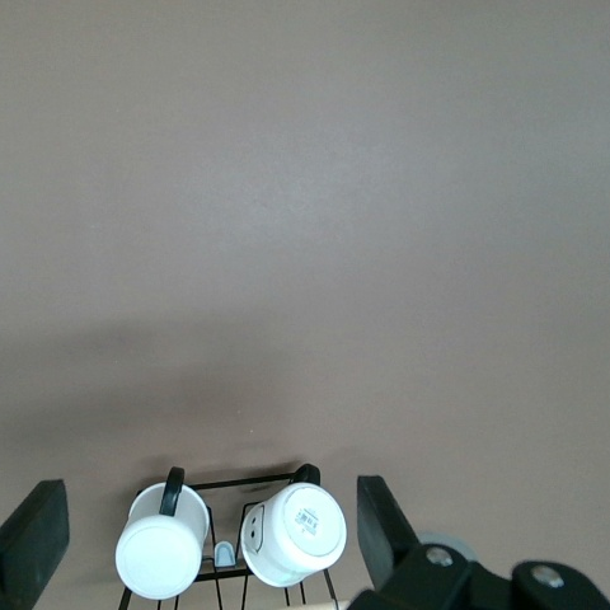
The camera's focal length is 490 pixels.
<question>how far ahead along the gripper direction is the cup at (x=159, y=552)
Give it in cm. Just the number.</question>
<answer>30.4</answer>
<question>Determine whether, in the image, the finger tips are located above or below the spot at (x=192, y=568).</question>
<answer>above</answer>
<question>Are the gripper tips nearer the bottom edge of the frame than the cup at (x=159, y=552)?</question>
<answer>no</answer>
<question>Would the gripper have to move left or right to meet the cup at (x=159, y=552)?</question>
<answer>left</answer>
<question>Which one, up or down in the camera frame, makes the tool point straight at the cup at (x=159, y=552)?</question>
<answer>down</answer>
